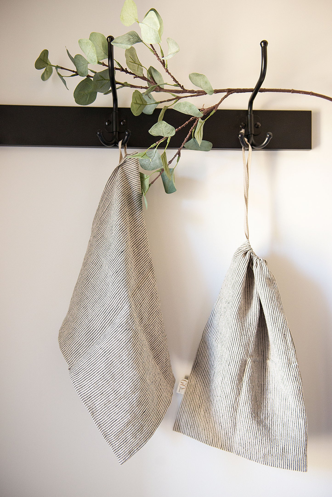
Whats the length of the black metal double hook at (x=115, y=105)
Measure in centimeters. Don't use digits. seventeen centimetres
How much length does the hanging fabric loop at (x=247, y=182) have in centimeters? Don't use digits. seventeen centimetres
